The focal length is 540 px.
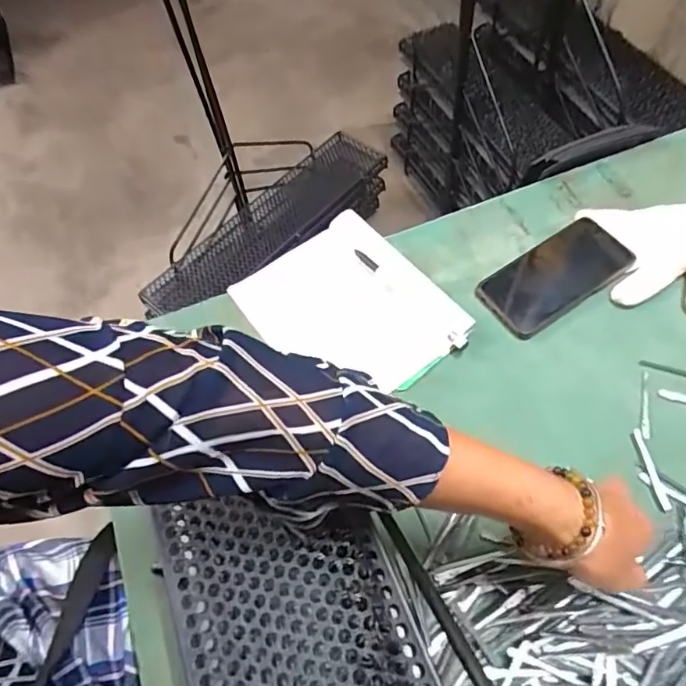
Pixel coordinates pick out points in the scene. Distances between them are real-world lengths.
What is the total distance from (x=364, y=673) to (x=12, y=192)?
1.769 meters

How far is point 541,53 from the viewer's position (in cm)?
105.7

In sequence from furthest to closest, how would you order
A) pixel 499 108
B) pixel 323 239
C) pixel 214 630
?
pixel 499 108, pixel 323 239, pixel 214 630

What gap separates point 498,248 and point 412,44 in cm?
89.8

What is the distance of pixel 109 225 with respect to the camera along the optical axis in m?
1.468

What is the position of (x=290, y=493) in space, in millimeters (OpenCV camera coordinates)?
(-28, 79, 294)

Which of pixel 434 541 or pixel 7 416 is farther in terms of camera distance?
pixel 434 541

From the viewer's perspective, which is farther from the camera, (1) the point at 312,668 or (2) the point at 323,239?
(2) the point at 323,239

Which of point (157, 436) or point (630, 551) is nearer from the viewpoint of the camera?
point (157, 436)

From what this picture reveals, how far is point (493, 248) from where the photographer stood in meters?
0.582

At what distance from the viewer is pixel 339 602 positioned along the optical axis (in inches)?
14.45

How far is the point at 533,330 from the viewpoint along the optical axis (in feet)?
1.751

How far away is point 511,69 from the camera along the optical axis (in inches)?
46.20

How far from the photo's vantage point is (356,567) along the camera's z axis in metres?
0.375

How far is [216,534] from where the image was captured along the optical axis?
0.392 meters

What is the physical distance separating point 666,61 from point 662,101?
0.555ft

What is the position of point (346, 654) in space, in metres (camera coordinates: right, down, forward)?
(0.002, 0.195, 0.353)

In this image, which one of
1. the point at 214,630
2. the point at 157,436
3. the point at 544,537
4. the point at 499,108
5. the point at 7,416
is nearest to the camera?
the point at 7,416

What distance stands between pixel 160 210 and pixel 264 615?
1.279m

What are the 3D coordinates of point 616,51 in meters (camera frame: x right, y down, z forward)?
(0.516, -0.551, 0.966)

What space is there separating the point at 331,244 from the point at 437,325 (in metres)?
0.148

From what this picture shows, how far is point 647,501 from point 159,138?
5.159 feet

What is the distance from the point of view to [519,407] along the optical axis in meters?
0.502
